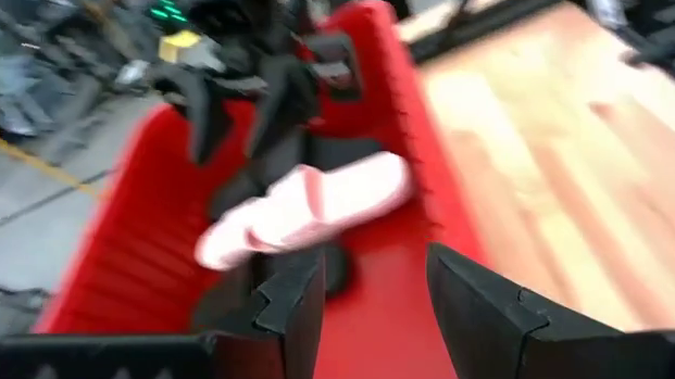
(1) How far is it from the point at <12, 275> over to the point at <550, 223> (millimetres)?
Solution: 3695 mm
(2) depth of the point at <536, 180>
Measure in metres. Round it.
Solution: 0.44 m
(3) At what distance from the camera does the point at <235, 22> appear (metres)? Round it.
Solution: 0.28 m
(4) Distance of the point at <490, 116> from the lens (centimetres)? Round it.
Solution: 53 cm
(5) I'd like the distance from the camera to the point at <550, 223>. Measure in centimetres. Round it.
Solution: 40 cm
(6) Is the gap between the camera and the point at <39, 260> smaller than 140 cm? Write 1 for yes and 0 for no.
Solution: 0
